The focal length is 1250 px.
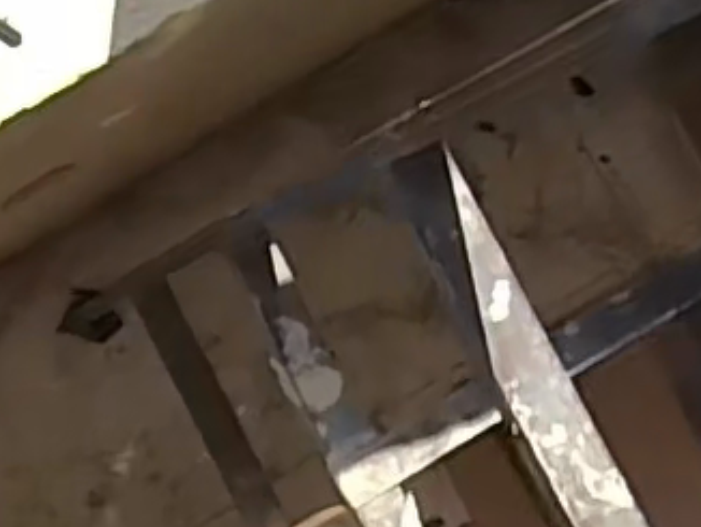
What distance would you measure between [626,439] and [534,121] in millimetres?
405

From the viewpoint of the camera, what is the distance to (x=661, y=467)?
1.598 m

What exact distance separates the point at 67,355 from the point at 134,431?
0.414 feet

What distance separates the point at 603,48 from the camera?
1.555m

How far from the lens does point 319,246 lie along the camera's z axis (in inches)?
62.88

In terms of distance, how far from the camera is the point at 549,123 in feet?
5.246

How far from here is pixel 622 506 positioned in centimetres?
72.3

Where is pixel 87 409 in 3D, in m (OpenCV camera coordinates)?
(-0.331, 0.184, 1.561)

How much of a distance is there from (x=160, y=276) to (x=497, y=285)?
0.575 metres

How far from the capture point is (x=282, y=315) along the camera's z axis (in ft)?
3.216

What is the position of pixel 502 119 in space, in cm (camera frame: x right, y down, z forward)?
(18.8, -18.2, 158.6)

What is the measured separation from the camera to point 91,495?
5.131 feet

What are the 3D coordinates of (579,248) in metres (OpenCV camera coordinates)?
(0.294, -0.022, 1.669)

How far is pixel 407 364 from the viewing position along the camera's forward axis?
1.620 meters

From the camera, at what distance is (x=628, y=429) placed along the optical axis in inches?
62.47

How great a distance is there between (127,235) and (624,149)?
2.072 ft
